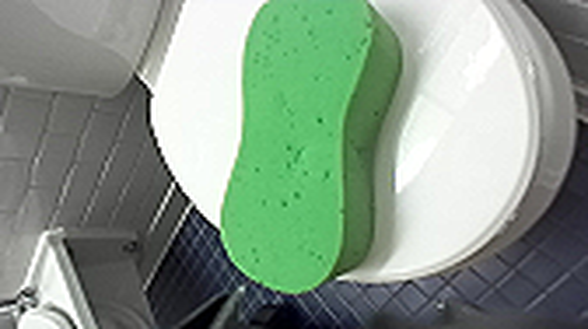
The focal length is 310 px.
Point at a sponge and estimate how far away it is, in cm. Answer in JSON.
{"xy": [302, 141], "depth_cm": 22.5}
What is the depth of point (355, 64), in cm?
20.1
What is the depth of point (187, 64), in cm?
41.5
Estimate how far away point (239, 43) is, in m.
0.36
